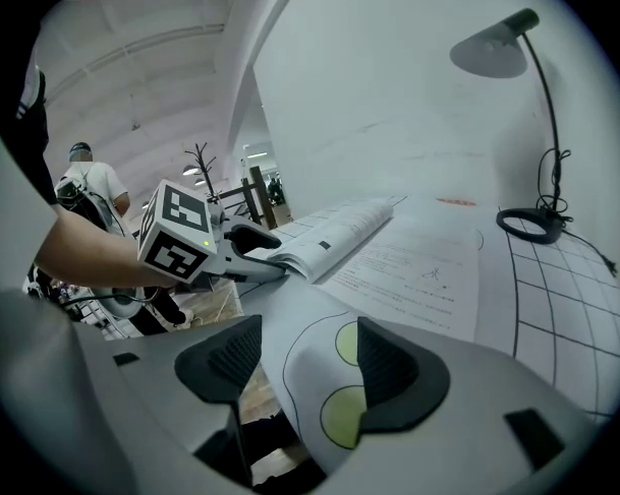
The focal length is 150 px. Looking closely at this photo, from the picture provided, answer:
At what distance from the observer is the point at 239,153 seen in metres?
3.768

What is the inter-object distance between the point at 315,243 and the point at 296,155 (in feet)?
3.426

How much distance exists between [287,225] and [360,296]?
0.397m

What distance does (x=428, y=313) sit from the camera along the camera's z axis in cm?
11.9

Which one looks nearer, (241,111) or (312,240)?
(312,240)

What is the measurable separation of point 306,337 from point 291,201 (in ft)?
4.607

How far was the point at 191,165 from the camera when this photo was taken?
153.90 inches

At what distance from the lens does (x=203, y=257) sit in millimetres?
138

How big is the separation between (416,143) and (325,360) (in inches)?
24.95

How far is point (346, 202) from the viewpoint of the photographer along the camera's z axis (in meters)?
0.601

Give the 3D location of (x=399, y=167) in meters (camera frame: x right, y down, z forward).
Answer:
(0.338, -0.301, 0.488)

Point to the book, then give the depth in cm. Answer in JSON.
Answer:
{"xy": [388, 253], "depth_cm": 22.1}

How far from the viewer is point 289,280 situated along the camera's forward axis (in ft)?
0.782

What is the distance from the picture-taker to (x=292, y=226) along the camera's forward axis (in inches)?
19.25

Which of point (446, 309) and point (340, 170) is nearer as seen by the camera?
point (446, 309)

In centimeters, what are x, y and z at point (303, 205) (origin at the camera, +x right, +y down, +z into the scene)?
(-5.1, -35.2, 126.2)

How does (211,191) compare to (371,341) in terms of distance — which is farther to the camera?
(211,191)

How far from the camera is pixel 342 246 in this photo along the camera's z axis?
0.241 meters
